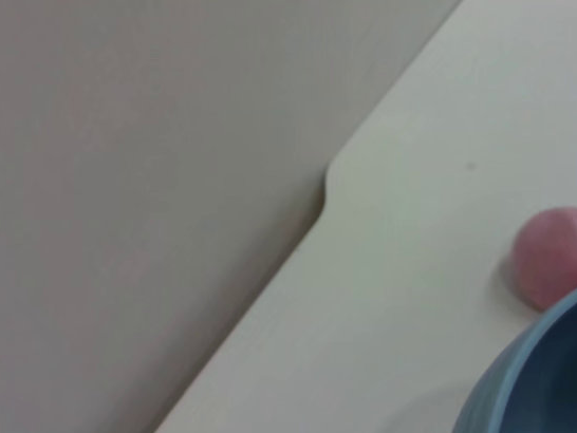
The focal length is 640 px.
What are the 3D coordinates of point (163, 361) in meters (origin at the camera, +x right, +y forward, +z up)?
(-0.080, 0.414, -0.093)

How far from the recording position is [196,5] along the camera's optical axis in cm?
33.8

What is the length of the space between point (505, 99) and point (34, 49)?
1.204 feet

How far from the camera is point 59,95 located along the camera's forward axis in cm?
28.9

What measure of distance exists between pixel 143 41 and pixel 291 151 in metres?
0.163

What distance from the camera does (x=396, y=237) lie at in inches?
17.48

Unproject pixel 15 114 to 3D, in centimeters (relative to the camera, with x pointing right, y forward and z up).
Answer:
(-11.7, 27.5, 4.4)

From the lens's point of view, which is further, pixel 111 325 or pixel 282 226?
pixel 282 226

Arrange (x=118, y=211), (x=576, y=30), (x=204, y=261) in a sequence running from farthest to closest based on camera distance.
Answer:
1. (x=576, y=30)
2. (x=204, y=261)
3. (x=118, y=211)

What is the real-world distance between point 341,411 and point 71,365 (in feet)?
0.498

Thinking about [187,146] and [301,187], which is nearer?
[187,146]

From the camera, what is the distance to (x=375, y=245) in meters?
0.443

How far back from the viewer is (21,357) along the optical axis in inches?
12.68

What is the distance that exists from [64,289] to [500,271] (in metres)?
0.258

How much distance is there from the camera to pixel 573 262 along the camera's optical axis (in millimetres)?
353

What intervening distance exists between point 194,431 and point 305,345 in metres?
0.083

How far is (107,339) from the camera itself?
367mm

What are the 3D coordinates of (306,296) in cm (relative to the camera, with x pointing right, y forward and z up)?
(1.2, 42.8, -5.3)

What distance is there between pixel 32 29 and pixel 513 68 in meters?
0.397

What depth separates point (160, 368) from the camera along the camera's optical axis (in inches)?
16.29

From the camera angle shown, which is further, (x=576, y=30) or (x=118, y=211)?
(x=576, y=30)

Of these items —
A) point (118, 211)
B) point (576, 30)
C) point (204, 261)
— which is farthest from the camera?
point (576, 30)

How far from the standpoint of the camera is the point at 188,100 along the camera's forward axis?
1.171 feet
